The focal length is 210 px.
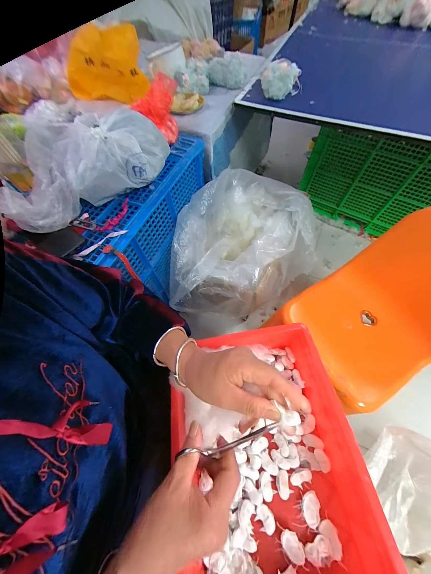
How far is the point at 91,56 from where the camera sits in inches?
21.19

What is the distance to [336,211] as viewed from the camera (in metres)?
1.11

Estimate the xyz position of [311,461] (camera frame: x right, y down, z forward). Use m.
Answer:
(0.154, 0.279, 0.334)

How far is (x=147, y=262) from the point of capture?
1.909 feet

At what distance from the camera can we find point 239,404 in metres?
0.23

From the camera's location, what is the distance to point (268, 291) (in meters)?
0.71

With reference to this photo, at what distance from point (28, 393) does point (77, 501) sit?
12.6 centimetres

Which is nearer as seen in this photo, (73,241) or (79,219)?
(73,241)

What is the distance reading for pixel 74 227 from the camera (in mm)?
483

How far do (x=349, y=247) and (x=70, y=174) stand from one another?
3.865 ft

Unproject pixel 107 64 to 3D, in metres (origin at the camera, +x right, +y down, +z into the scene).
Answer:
(-0.283, -0.581, 0.546)

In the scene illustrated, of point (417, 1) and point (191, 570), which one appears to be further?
point (417, 1)

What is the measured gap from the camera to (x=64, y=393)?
221mm

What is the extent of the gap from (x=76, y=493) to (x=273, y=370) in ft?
0.78

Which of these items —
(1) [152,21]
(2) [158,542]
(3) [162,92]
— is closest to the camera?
(2) [158,542]

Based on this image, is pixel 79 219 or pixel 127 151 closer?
pixel 127 151

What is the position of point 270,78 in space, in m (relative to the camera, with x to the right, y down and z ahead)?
(0.177, -0.672, 0.675)

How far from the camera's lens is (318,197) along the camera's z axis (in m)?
1.10

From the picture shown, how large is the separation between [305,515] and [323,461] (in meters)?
0.07

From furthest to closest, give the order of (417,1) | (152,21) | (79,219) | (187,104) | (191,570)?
(417,1), (152,21), (187,104), (79,219), (191,570)

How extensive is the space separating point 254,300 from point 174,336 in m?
0.40

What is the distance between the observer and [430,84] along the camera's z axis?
1081mm

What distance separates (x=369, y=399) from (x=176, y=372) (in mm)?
494
